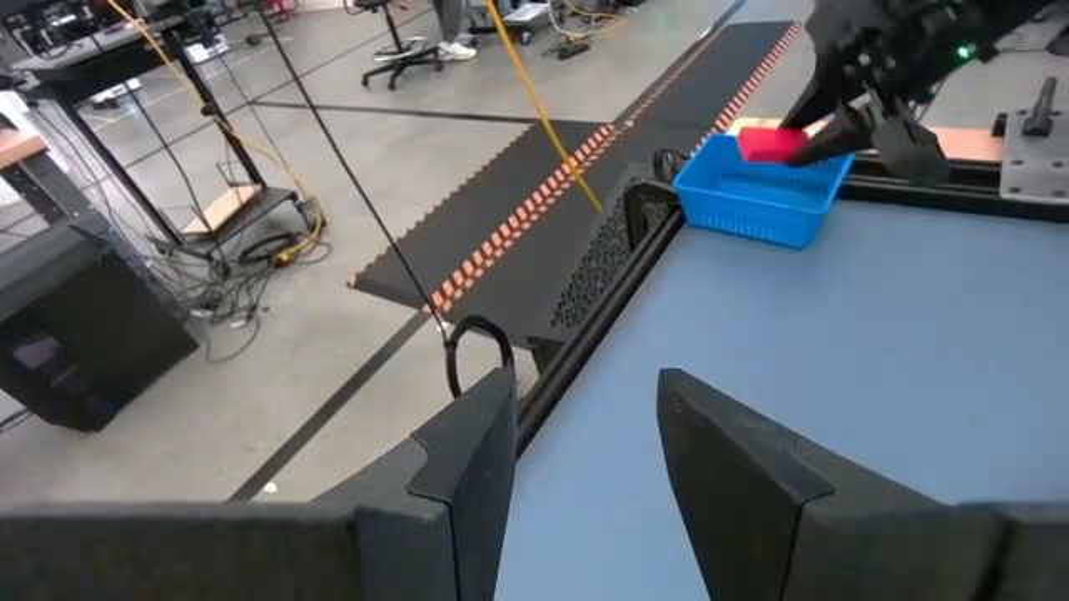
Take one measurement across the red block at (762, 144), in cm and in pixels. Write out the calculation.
Actual size ≈ 4.8 cm
Endpoints: (738, 143), (798, 146)
Size in pixels = √((798 − 738)² + (146 − 143)²) = 60 px
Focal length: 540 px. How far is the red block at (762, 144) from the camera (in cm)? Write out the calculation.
Depth = focal length × actual size ÷ size in pixels = 540 × 4.8 ÷ 60 = 43.2 cm
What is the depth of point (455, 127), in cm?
322.7
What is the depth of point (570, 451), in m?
0.424
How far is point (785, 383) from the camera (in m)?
0.427
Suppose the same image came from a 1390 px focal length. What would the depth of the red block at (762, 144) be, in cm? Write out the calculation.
Depth = focal length × actual size ÷ size in pixels = 1390 × 4.8 ÷ 60 = 111.2 cm
